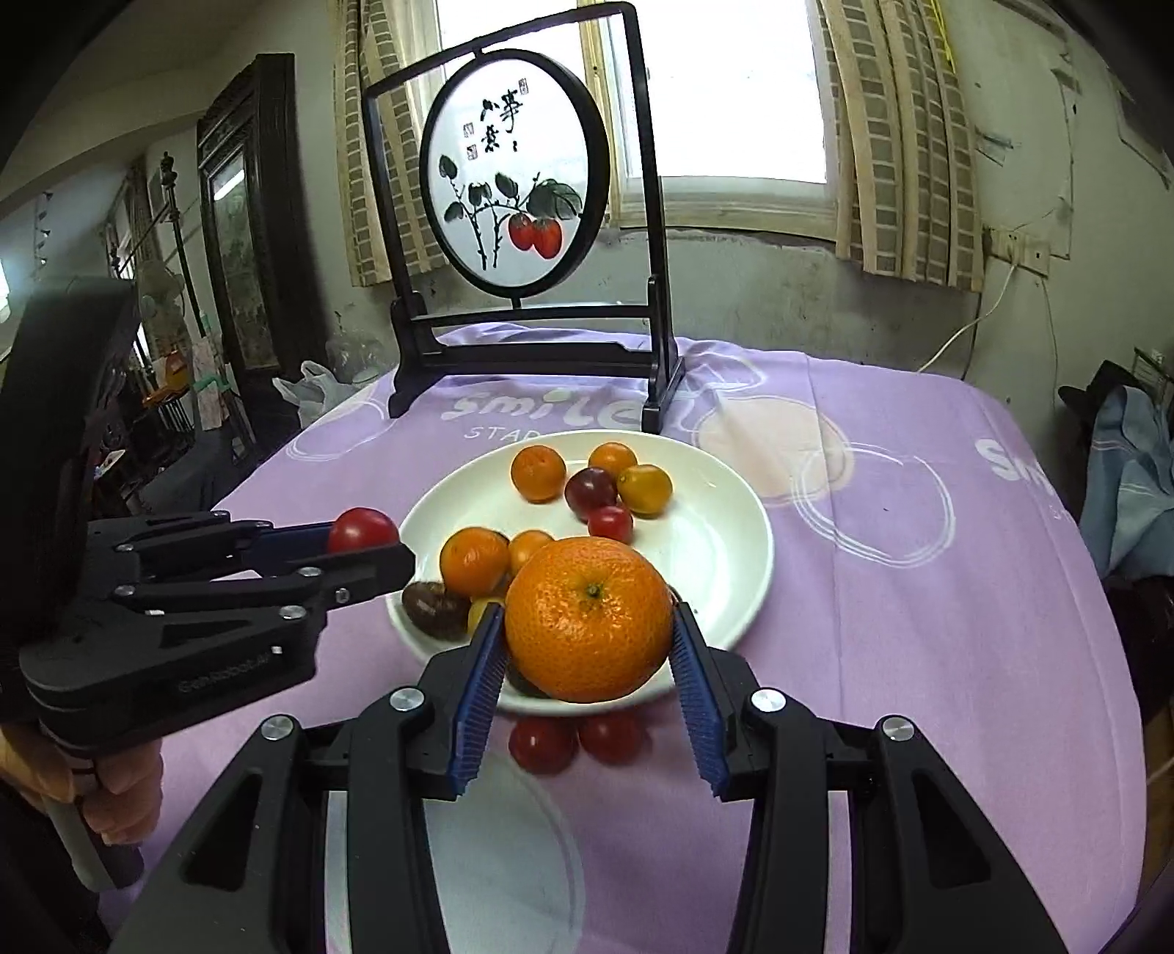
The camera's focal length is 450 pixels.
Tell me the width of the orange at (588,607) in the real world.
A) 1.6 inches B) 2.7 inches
A) 1.6 inches
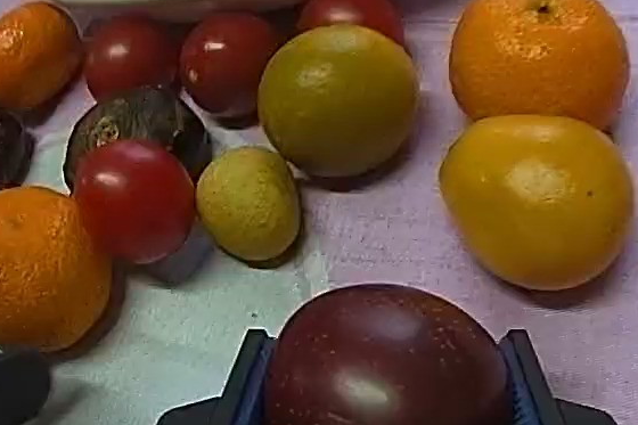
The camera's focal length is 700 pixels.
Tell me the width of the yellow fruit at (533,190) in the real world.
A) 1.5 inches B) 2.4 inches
A) 1.5 inches
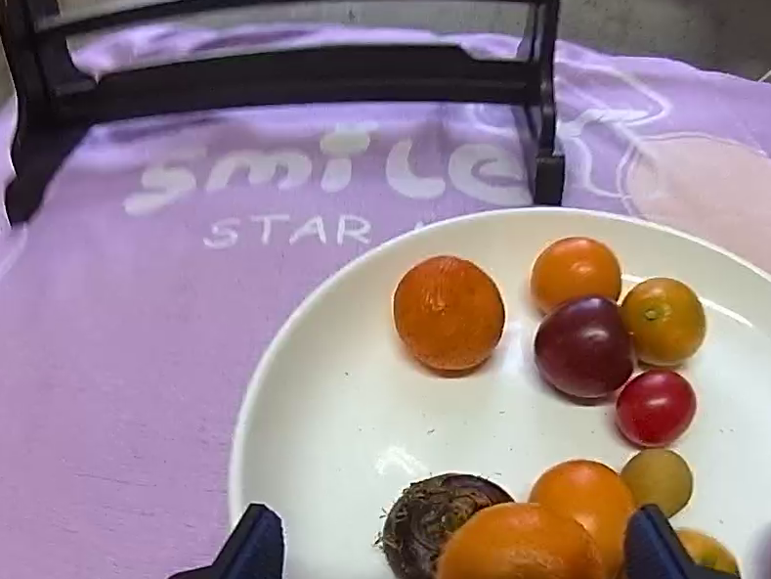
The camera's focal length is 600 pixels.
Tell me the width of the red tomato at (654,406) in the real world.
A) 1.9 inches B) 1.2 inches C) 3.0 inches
B) 1.2 inches
